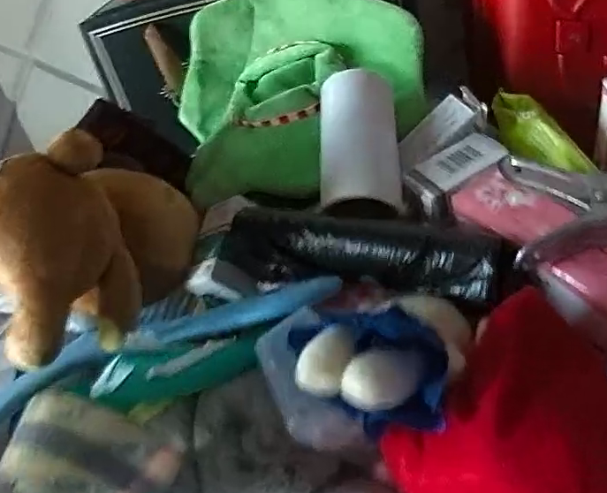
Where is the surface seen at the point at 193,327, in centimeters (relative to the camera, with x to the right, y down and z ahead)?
(-5.7, 4.1, 27.6)

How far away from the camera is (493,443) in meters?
0.176

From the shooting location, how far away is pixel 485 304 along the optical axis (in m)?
0.246

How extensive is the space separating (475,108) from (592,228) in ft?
0.383

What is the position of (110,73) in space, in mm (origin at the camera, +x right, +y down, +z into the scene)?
(-171, -167, 462)

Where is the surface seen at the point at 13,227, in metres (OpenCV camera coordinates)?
(-0.135, -0.017, 0.233)

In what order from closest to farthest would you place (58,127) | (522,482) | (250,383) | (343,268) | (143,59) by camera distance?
(522,482) < (250,383) < (343,268) < (143,59) < (58,127)

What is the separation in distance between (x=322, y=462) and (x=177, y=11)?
0.366 metres

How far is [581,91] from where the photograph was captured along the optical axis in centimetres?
38.3

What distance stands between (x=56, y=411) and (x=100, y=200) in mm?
109

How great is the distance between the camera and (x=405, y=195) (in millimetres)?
302

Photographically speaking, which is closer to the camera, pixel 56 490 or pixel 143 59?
pixel 56 490

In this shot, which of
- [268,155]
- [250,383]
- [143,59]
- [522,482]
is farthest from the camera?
[143,59]

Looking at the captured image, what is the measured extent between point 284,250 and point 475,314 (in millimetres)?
106

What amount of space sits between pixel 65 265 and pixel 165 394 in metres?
0.080

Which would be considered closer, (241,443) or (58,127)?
(241,443)

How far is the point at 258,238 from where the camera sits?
0.992ft

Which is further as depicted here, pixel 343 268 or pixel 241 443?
pixel 343 268

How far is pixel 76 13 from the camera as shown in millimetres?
563

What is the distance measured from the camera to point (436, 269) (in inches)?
10.19

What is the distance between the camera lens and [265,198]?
13.50 inches

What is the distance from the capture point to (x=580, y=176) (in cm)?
25.1

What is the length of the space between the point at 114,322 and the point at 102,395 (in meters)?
0.057
